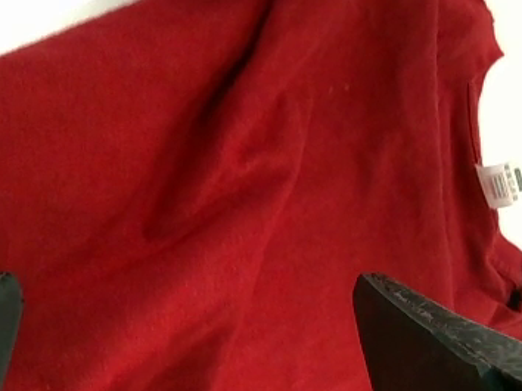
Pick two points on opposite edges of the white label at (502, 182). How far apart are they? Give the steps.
Physical size ≈ 2.3 cm
Opposite edges: (498, 164), (508, 206)
Size in pixels = √((508 - 498)² + (206 - 164)²) = 43 px
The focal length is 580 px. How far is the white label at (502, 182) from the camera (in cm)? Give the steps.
Depth = focal length × physical size / size in pixels = 580 × 2.3 / 43 = 31.0 cm
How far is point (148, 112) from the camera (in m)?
0.168
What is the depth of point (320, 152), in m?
0.229
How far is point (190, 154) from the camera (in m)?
0.179
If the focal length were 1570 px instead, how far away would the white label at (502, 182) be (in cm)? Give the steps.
Depth = focal length × physical size / size in pixels = 1570 × 2.3 / 43 = 84.0 cm
